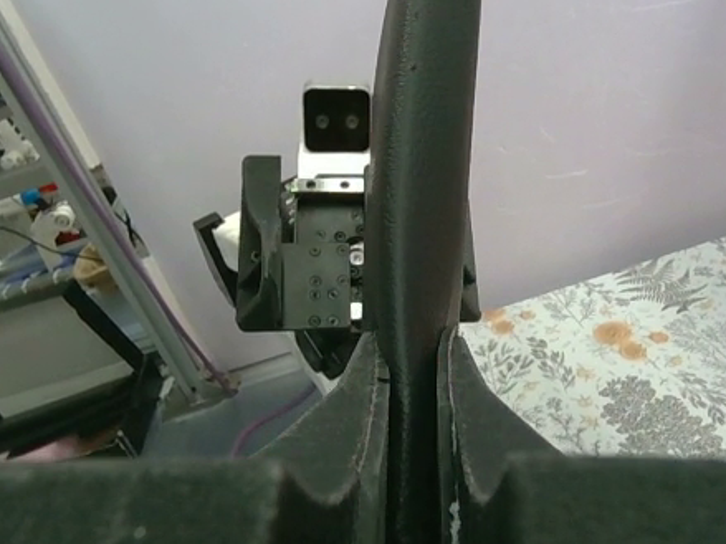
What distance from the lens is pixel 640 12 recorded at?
0.74 metres

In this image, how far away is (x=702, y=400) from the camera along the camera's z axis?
0.65 m

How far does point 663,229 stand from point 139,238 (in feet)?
2.34

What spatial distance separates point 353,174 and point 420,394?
279 mm

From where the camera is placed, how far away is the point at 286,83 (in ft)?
2.45

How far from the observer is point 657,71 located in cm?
78.5

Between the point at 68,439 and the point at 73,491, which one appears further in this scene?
the point at 68,439

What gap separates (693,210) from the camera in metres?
0.89

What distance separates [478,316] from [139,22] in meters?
0.55

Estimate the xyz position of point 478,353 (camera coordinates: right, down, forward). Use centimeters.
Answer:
(14.8, 10.3, 82.0)

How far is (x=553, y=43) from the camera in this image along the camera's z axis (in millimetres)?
753

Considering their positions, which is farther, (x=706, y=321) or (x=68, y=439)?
(x=68, y=439)

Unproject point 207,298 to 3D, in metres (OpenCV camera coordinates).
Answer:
(-0.203, 0.035, 0.880)

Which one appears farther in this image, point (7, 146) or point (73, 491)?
point (7, 146)

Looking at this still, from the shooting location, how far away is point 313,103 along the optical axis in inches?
15.40

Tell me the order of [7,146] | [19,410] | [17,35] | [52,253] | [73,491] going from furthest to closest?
[52,253]
[19,410]
[7,146]
[17,35]
[73,491]

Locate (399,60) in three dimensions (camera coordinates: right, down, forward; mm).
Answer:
(9, -49, 150)

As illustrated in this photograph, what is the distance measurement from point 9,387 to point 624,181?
89.5cm

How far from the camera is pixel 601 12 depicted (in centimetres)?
74.2

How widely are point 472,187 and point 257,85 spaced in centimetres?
29.5

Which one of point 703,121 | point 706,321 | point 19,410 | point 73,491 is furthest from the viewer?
point 19,410

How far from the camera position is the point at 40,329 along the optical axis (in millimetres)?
843

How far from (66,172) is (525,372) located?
564mm
